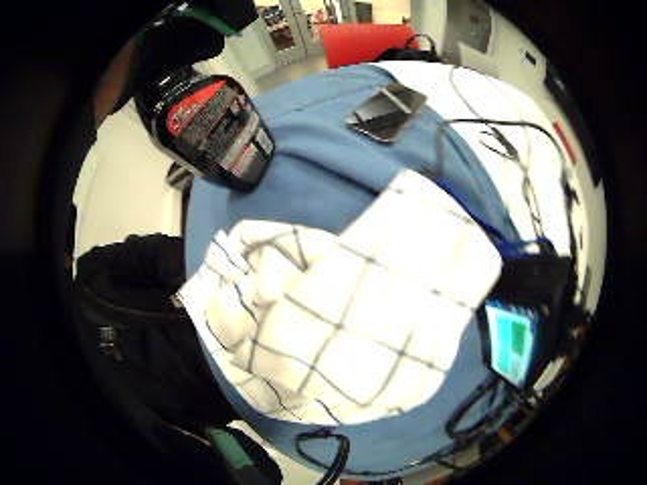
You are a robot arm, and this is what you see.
Now find how far the spot at (x=358, y=168) is from the spot at (x=255, y=154). [centimeters] Reply in plain English.
=> They're about 10.1 centimetres apart.
Could you estimate how far the spot at (x=348, y=148) is from the camera (centimeters)? Reply in plain English.
=> About 14.1 centimetres.
Which of the spot at (x=263, y=138) and the spot at (x=300, y=118) is the camera farther from? Reply in plain English.
=> The spot at (x=300, y=118) is the more distant one.
Let me know the depth of the spot at (x=255, y=154). [centimeters] Reply in plain English.
=> 13.1 centimetres, roughly.
What is the depth value of the spot at (x=358, y=168) (centimeters)? Reply in plain English.
=> Estimated at 13.0 centimetres.
how far away is the spot at (x=387, y=182) from the camera in this shot
[centimeters] Reply in plain English.
=> Looks like 12.0 centimetres.
